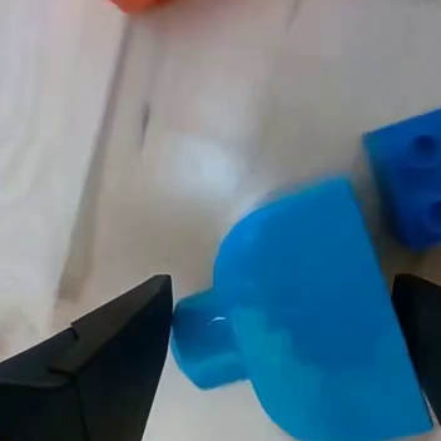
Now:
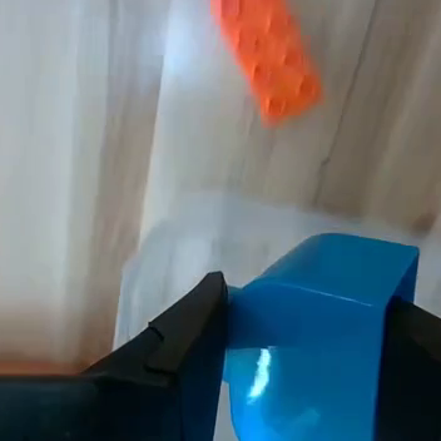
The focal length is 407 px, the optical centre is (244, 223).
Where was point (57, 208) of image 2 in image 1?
out of view
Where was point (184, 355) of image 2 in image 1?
on the gripper
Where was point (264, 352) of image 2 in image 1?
moved
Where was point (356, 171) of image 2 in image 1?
out of view
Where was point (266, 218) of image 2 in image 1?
out of view
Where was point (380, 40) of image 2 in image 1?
out of view
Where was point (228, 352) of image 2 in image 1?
moved
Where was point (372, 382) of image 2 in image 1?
on the gripper
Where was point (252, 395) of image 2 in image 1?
moved
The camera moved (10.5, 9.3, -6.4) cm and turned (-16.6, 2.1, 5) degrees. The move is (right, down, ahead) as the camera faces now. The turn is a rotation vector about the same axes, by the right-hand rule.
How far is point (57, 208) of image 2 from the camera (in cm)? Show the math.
Same point in image 1: out of view, so can't triangulate
Estimated depth ≈ 24.2 cm
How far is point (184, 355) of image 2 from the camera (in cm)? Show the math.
Same point in image 1: it moves with the camera, so can't triangulate
Estimated depth ≈ 6.4 cm
